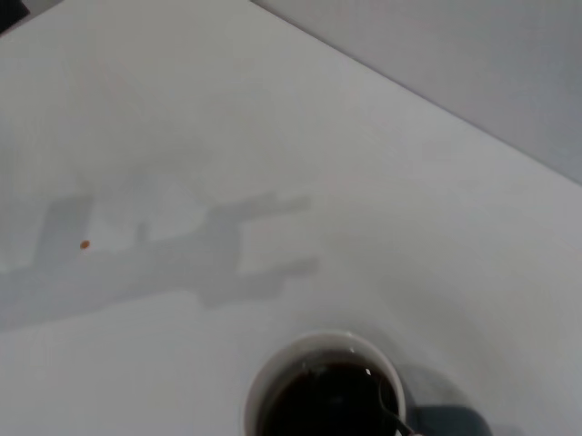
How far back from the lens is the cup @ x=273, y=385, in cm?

29.4 cm

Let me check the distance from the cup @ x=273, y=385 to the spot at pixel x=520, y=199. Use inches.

9.1 in

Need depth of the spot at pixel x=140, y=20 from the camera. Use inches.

26.5 in

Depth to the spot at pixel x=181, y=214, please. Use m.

0.471 m

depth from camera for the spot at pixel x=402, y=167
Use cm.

44.6 cm

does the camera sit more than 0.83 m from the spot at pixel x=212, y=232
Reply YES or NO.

NO

